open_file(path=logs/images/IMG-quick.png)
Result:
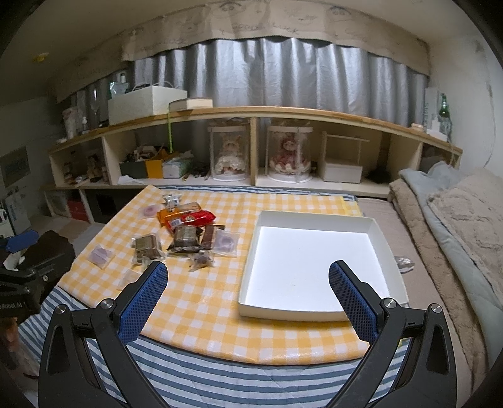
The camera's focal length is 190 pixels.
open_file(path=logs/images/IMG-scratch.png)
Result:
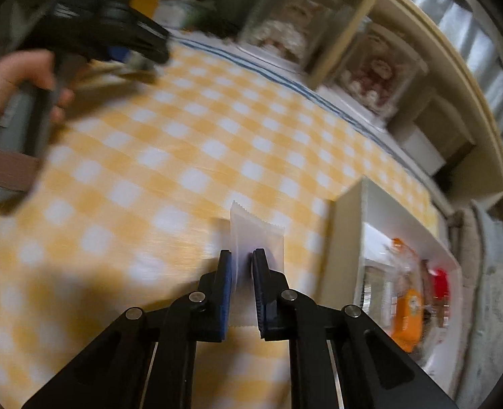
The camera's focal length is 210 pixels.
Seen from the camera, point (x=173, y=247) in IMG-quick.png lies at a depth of 40.6 cm.
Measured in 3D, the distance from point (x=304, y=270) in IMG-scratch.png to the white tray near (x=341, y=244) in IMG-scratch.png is 3.6 cm.
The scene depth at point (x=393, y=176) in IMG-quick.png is 72.7 cm.
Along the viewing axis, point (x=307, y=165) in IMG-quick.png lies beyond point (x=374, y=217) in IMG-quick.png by 18.2 cm.
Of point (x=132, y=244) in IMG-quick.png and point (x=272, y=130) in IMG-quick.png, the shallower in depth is point (x=132, y=244) in IMG-quick.png.
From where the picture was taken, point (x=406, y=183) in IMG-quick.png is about 52.4 cm away.
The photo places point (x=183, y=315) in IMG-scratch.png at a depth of 5.9 cm.
